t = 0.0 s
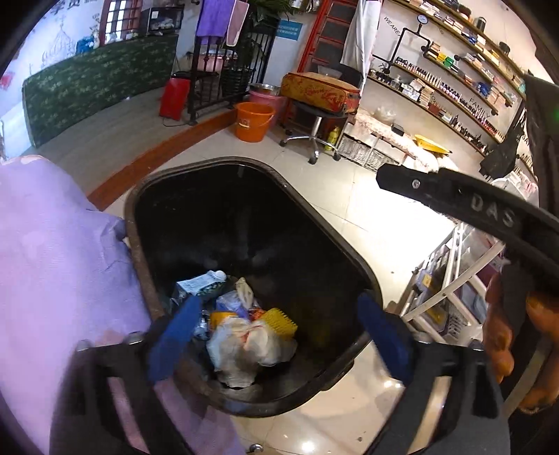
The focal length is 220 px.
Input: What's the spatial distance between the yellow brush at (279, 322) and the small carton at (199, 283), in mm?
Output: About 175 mm
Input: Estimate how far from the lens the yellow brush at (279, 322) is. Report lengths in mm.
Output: About 376 mm
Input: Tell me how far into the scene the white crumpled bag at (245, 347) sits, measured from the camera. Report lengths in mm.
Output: About 328 mm
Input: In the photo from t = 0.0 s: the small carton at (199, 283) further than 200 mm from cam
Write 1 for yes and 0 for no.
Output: 1
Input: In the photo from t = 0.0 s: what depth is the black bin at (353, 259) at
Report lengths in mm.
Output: About 237 mm
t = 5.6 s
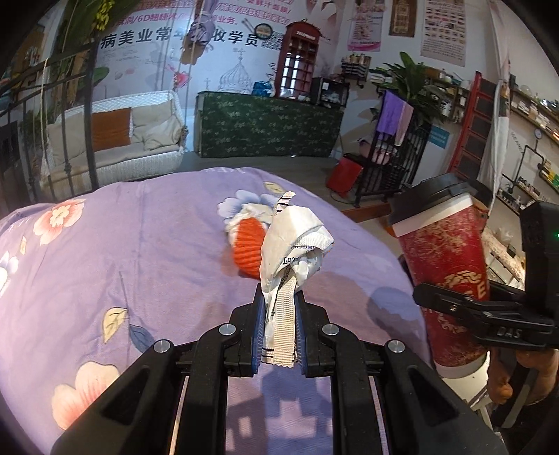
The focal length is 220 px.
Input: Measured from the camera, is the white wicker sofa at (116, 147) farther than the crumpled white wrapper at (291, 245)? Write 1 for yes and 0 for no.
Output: 1
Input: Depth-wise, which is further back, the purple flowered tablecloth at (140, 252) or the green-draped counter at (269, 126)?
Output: The green-draped counter
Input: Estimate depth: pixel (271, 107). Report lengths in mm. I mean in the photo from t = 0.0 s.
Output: About 1550 mm
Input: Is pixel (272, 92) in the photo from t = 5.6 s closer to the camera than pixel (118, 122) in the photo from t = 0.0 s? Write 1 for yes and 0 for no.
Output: 0
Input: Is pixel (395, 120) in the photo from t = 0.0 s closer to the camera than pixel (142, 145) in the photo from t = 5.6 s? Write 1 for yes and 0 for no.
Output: 0
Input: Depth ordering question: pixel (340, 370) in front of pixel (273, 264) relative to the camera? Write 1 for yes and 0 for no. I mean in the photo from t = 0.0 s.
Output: 1
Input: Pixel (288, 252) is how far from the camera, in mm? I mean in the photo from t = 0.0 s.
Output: About 332 mm
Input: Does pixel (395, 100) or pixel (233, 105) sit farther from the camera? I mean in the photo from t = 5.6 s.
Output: Pixel (233, 105)
